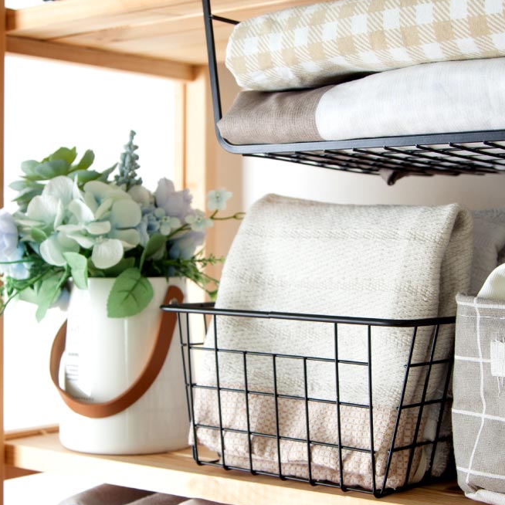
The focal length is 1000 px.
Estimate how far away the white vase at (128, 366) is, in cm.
102.2
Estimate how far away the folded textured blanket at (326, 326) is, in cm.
87.5
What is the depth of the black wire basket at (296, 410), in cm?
85.7
